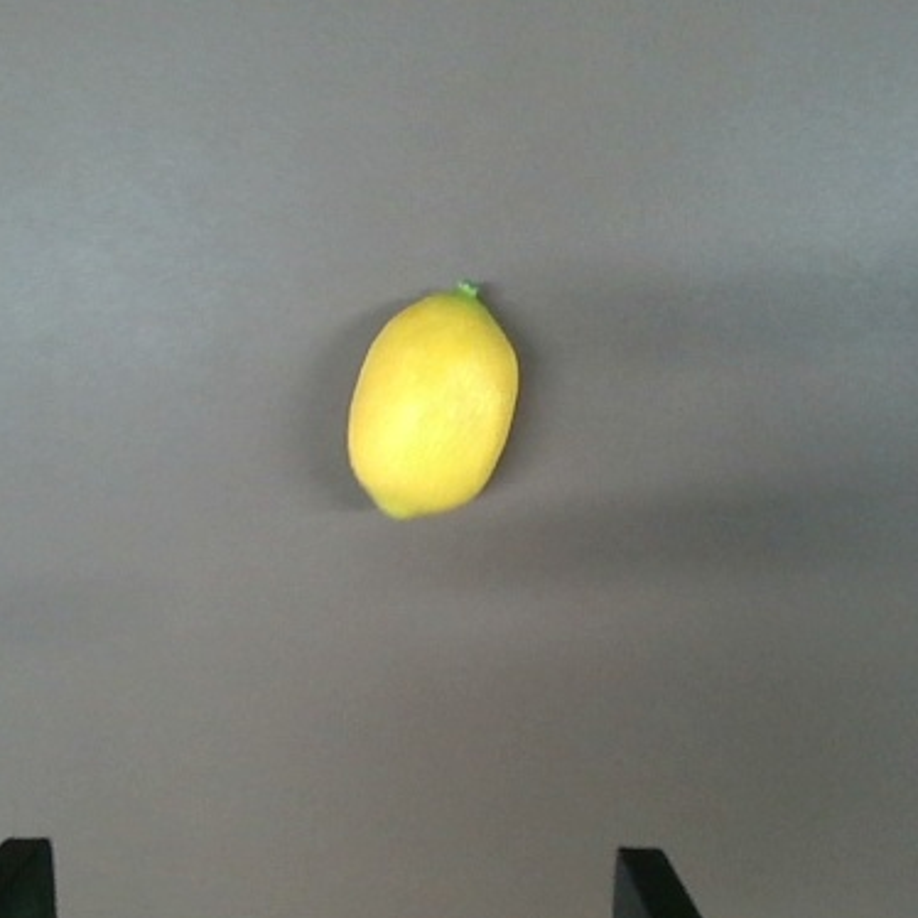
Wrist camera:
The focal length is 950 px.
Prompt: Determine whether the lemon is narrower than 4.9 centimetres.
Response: No

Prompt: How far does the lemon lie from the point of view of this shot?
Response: About 35.6 centimetres

